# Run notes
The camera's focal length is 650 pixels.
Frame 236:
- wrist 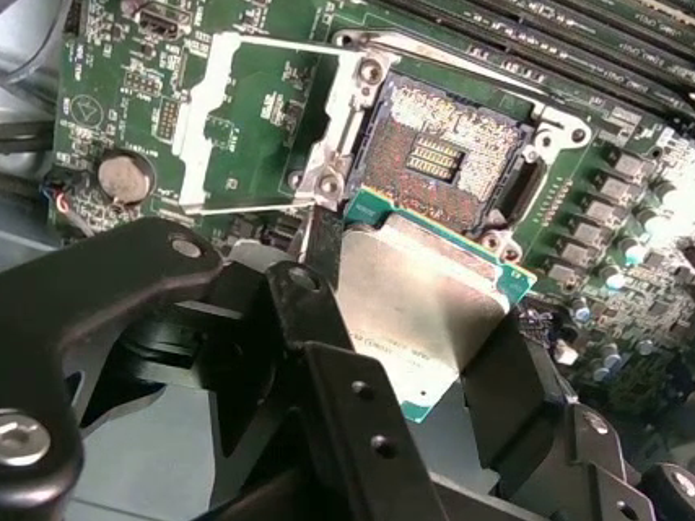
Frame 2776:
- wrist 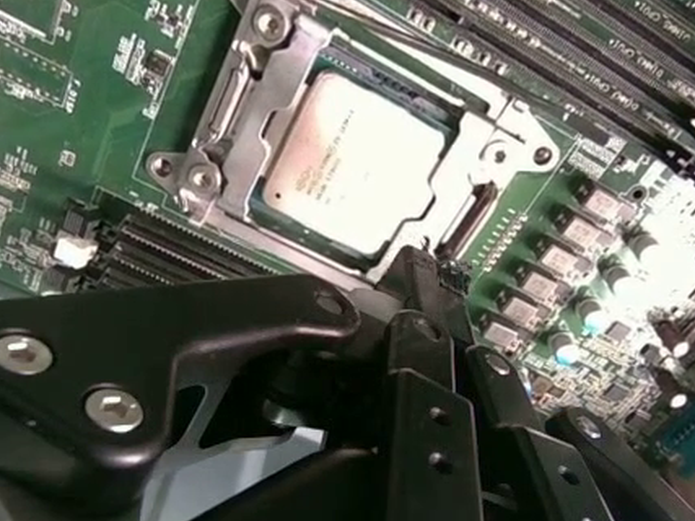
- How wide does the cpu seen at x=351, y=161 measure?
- 4.4 cm
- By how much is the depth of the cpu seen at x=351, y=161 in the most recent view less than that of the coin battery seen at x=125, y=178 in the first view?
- 7.8 cm
